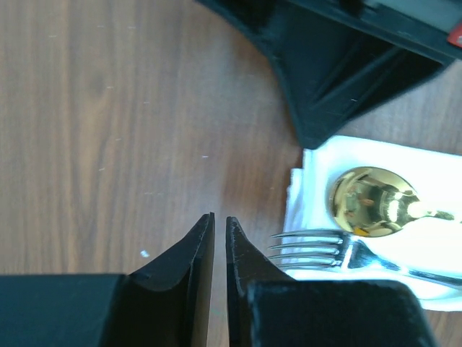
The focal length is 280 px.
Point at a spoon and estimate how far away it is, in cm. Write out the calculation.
Location: (372, 202)
Edge pixels: (382, 168), (396, 231)
Apparent span = sqrt((396 - 382)**2 + (231 - 168)**2) = 65 px
Actual span ~ 3.5 cm
Depth = focal length * actual span / apparent span = 280 * 3.5 / 65 = 15.1 cm
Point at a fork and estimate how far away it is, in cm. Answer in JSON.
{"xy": [333, 249], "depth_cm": 16.0}
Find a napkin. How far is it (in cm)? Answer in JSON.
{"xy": [427, 245], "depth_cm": 15.4}
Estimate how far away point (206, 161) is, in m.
0.186
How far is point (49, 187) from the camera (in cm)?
21.0
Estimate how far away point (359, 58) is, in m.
0.105
